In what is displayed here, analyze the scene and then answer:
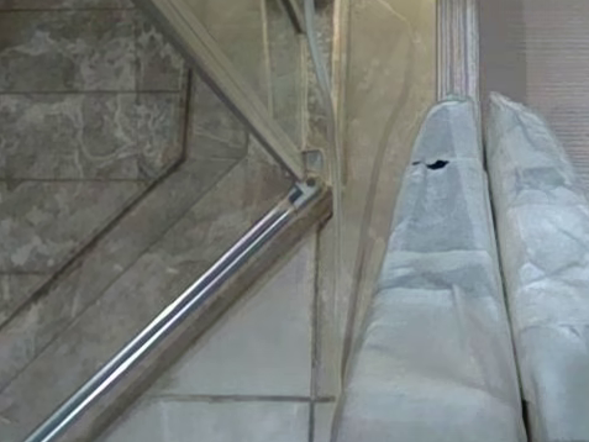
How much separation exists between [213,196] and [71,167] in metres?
0.129

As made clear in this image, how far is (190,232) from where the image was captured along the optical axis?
680 millimetres

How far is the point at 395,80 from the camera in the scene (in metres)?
0.704

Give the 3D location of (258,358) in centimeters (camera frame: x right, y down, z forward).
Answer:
(-2.6, 11.2, 68.3)

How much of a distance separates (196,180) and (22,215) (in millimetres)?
150

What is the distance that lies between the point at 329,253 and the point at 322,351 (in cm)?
8.1

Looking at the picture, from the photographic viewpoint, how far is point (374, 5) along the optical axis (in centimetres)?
71.7

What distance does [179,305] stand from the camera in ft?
2.194

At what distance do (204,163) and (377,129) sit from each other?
152 millimetres

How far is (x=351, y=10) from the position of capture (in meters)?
0.718

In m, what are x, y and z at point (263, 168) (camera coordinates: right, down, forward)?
(-0.023, -0.045, 0.671)

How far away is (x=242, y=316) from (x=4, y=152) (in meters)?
0.251

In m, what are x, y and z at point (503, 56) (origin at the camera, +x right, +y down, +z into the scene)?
(0.118, -0.093, 0.434)

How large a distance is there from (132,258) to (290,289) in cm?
13.3

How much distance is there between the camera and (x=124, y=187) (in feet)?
2.311

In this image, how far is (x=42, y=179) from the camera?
0.717 m

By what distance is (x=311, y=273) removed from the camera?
27.02 inches

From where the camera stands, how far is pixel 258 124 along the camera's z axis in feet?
1.628
